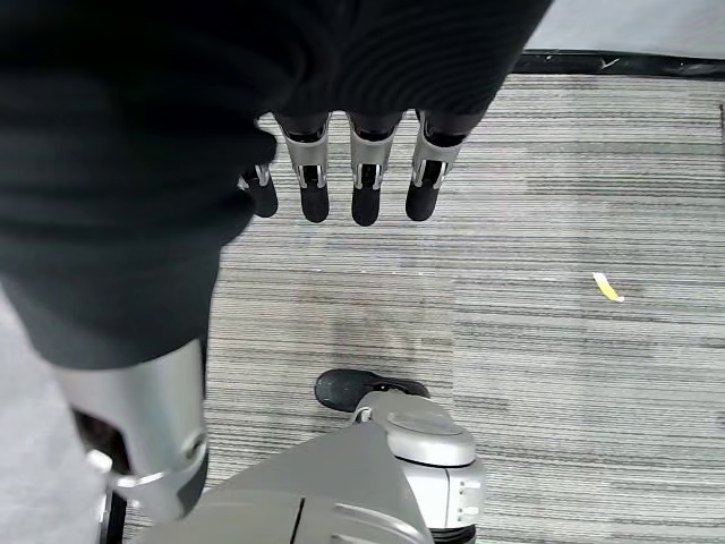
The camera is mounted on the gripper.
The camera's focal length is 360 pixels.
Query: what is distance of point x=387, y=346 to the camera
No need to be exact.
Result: 641 mm
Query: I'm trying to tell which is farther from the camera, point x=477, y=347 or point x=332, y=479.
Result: point x=477, y=347
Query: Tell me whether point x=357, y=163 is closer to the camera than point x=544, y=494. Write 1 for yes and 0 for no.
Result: 1
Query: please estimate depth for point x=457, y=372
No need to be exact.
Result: 624 mm
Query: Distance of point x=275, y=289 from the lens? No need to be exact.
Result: 670 mm
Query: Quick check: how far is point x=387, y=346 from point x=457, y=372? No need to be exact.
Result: 127 mm
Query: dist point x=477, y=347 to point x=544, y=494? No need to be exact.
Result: 253 mm
